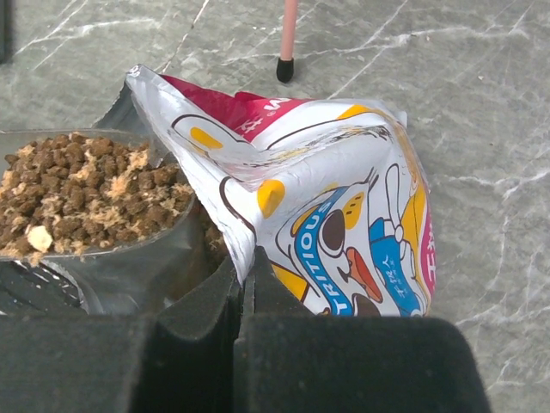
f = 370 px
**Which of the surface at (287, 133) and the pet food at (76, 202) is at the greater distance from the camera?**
surface at (287, 133)

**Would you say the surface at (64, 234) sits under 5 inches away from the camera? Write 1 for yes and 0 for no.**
0

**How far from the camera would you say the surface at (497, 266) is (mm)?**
415

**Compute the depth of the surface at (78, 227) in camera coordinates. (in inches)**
6.3

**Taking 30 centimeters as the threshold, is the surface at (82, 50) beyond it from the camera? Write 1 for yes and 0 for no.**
1

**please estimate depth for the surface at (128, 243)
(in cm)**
16.5

